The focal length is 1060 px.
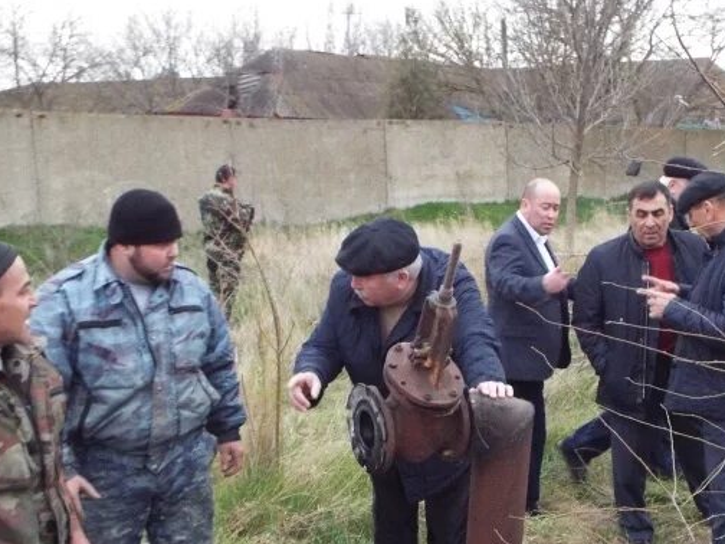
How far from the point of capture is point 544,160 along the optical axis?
1940cm

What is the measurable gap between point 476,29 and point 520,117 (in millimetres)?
3688

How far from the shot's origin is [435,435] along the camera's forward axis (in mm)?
3112

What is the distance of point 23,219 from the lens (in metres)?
16.2

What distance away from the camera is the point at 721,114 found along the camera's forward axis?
8.92ft

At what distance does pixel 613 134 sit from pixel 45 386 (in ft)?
41.6

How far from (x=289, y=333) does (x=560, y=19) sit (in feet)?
23.1

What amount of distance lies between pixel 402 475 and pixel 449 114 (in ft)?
72.0

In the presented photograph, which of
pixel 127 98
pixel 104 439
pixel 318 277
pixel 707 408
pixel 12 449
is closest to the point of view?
pixel 12 449

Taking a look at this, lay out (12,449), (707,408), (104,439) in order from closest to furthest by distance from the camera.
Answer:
(12,449) → (104,439) → (707,408)

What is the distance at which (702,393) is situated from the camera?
13.8 ft

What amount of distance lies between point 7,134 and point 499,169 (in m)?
10.4

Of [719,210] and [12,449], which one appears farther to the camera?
[719,210]

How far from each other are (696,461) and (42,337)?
288 centimetres

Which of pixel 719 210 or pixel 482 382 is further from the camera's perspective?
pixel 719 210

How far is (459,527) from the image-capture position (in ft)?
13.2

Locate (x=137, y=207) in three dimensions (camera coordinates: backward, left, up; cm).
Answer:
(-338, 68, 19)

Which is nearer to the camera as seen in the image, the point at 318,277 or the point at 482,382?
the point at 482,382

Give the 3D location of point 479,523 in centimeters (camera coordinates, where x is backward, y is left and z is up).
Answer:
(-305, -34, -74)

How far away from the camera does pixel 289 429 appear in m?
6.21

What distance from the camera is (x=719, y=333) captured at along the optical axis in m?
3.99

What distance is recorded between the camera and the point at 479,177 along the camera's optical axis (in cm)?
2265

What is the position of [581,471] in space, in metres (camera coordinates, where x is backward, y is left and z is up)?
(-5.79, -1.23, -1.12)
